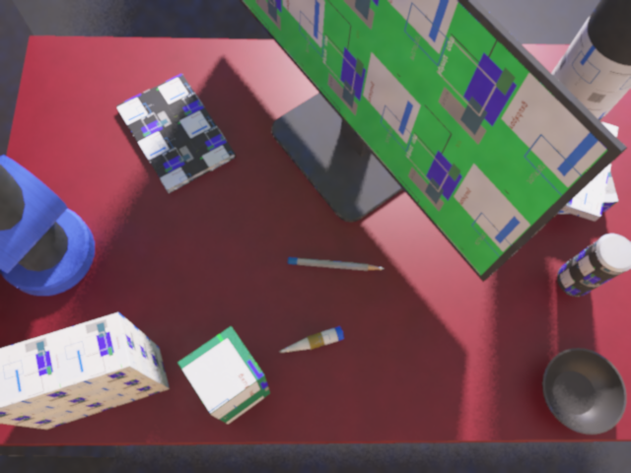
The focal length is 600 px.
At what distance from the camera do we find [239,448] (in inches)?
61.73

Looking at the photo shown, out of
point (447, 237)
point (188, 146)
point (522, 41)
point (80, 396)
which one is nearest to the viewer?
point (80, 396)

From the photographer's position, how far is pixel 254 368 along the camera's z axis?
2.192ft

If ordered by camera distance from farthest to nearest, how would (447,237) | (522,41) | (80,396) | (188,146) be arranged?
(522,41), (188,146), (447,237), (80,396)

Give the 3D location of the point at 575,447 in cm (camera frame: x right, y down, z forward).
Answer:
(69.2, 56.3, 159.9)

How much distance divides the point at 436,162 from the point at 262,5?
1.272ft

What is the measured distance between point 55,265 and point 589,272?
2.453 ft

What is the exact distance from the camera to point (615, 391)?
0.836m

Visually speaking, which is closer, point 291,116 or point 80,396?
point 80,396

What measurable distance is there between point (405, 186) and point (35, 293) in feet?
1.815

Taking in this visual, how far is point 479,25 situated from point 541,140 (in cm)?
11.9

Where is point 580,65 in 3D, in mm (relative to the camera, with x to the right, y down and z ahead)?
(310, -200, 703)

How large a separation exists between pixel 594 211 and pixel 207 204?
1.918 ft

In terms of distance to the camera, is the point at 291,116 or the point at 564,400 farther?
the point at 291,116

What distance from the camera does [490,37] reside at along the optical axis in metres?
0.533

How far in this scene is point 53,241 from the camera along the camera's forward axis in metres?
0.822

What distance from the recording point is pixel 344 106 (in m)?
0.881

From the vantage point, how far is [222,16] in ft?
6.734

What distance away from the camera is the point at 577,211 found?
35.39 inches

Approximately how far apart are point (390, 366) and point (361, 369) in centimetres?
4.3

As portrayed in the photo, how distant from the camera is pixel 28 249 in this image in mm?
761

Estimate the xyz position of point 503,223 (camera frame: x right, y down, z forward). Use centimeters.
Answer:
(21.8, -1.5, 69.6)
